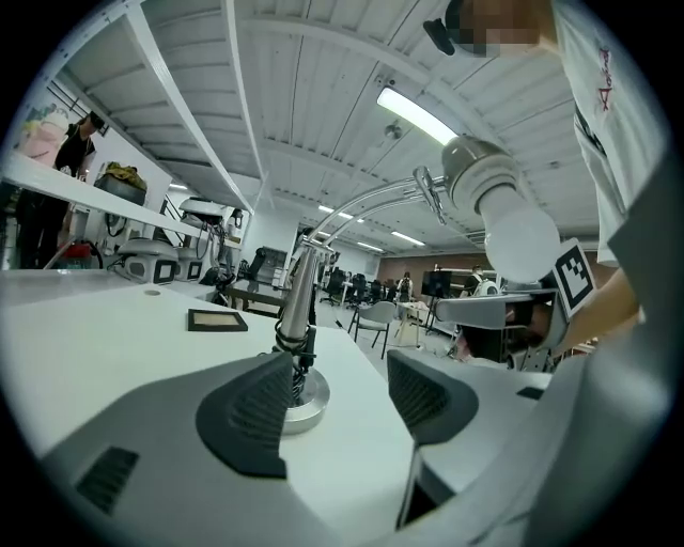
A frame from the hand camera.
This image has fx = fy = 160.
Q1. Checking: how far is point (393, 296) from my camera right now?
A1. About 4598 mm

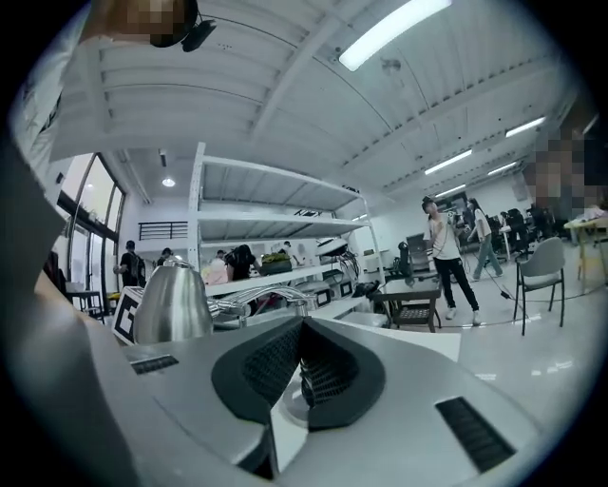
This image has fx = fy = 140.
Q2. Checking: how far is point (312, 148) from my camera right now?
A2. About 2104 mm

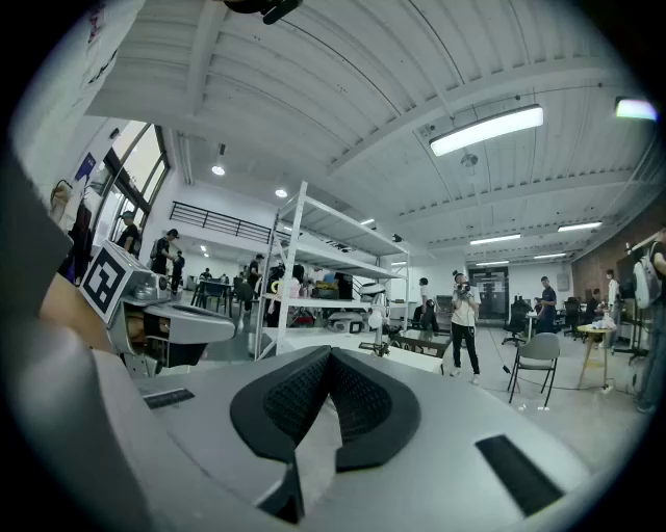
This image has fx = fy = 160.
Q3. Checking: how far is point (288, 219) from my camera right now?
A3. About 1680 mm

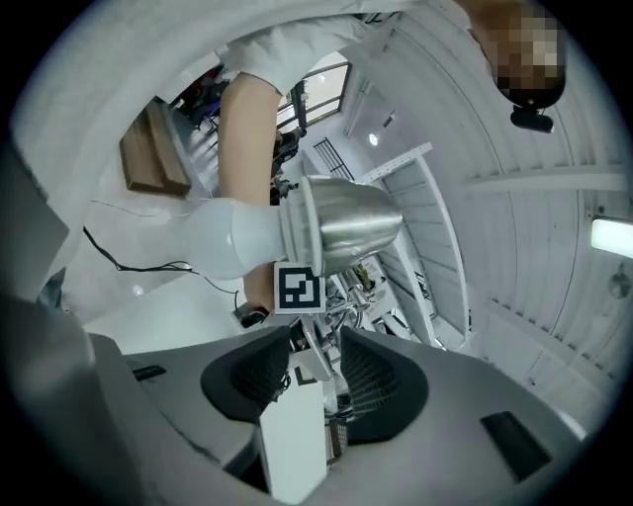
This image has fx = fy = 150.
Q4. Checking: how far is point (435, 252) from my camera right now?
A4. About 1098 mm

